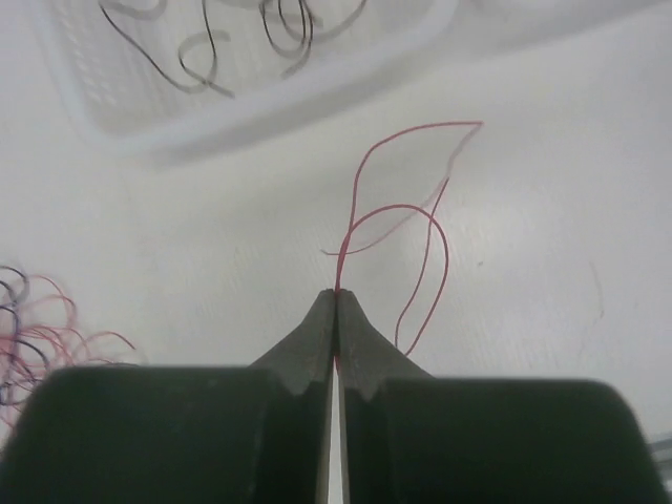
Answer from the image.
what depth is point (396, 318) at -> ~14 in
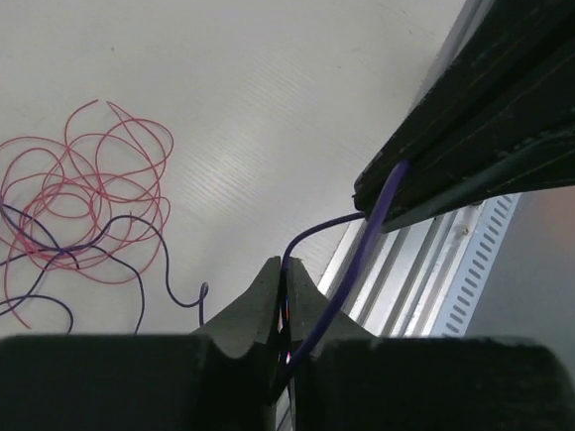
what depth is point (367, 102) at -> ~15 in
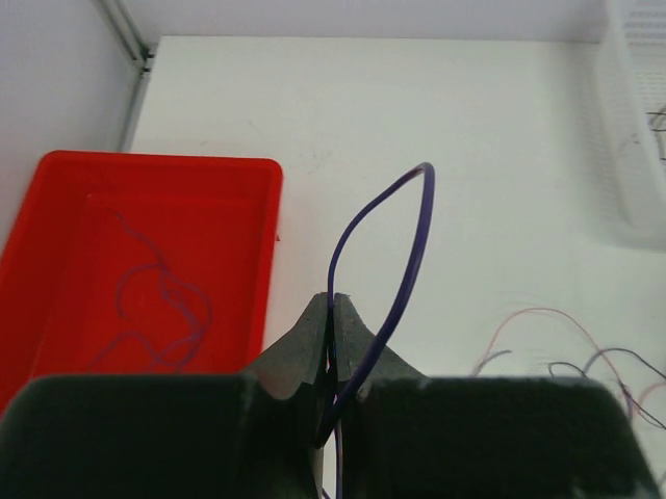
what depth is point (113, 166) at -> ~20 in
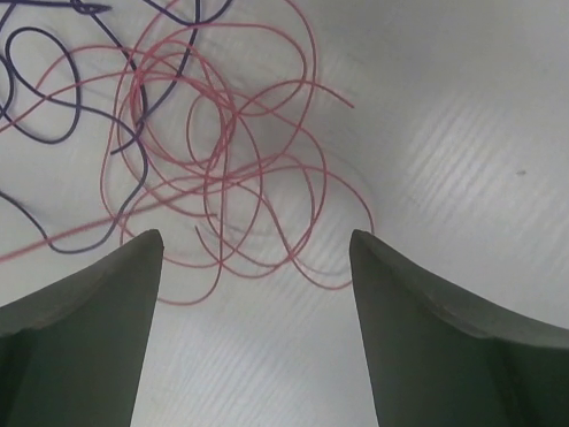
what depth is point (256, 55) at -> ~8 in
